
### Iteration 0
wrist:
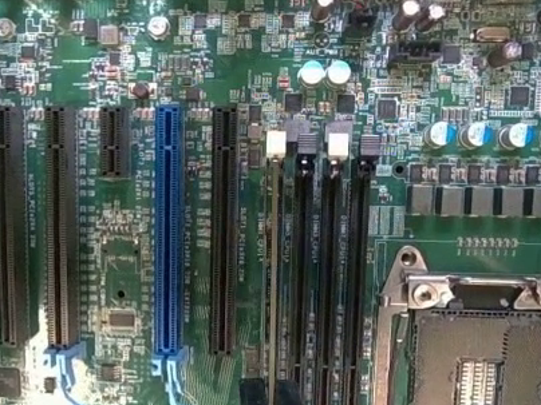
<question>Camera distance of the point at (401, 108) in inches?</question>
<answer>7.7 inches</answer>
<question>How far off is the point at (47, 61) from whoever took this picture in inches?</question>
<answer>7.6 inches</answer>
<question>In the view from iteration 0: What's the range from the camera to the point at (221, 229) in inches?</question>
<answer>7.4 inches</answer>

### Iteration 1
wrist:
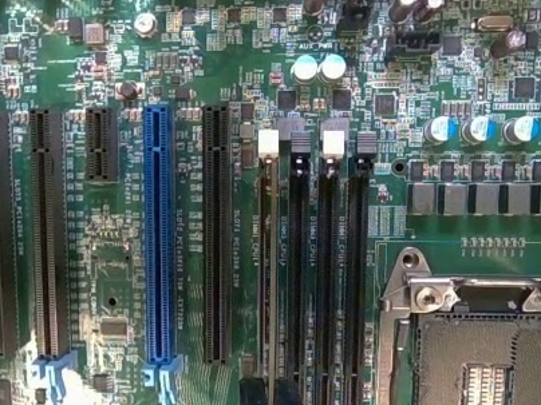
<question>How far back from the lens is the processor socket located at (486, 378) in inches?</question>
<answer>7.4 inches</answer>
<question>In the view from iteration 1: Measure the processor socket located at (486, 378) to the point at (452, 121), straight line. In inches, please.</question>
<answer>3.6 inches</answer>
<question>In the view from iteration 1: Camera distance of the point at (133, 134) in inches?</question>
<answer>7.4 inches</answer>
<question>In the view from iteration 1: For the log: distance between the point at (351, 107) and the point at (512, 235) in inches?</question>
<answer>2.8 inches</answer>
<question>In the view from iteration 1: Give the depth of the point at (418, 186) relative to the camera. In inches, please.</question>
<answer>7.3 inches</answer>
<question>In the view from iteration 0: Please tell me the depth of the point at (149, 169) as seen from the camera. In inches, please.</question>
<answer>7.7 inches</answer>
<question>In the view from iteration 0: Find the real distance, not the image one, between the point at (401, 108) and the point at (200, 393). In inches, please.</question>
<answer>5.1 inches</answer>
